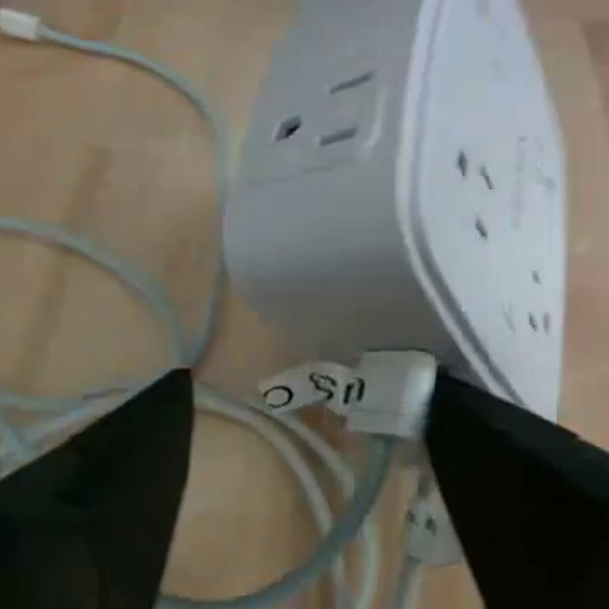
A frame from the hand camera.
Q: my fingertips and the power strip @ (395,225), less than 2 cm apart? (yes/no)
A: no
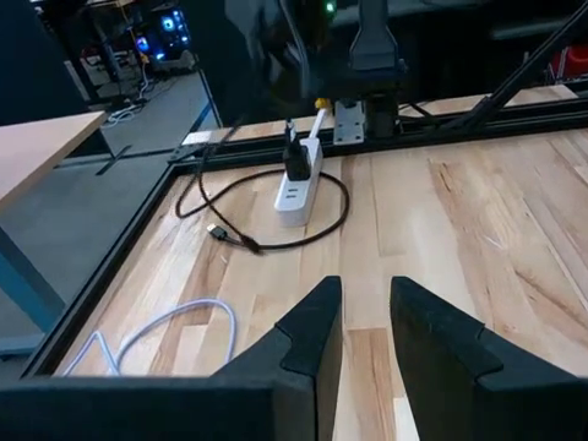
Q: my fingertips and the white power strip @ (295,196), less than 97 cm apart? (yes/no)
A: yes
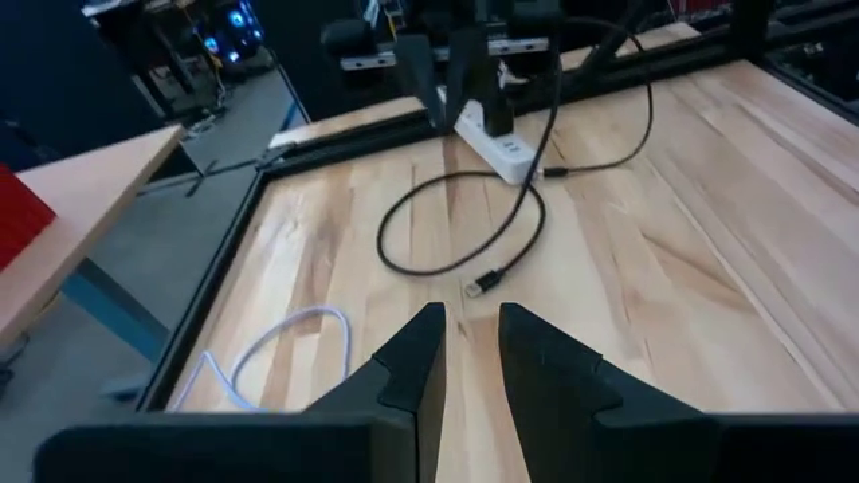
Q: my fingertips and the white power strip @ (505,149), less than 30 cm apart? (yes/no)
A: no
